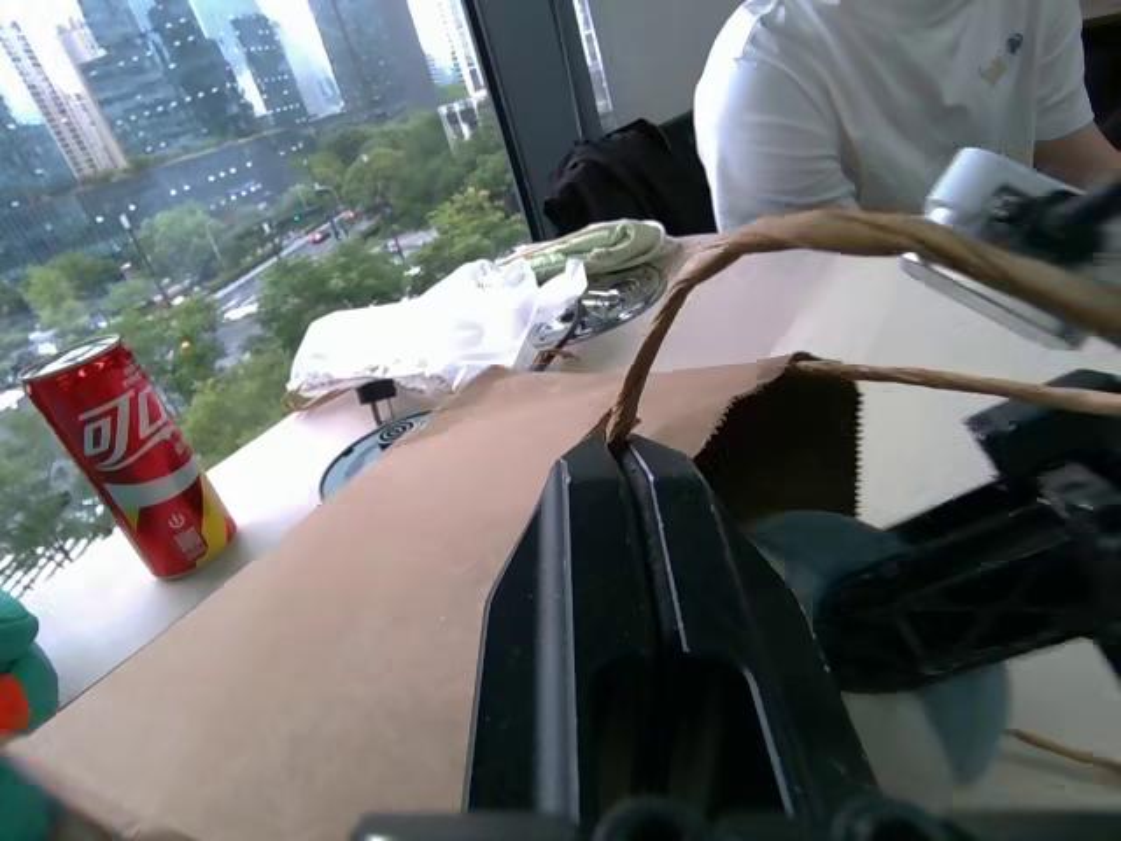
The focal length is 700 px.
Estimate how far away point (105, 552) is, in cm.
50.3
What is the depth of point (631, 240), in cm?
69.0
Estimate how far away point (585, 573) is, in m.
0.064
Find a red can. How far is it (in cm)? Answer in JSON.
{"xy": [98, 402], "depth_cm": 39.6}
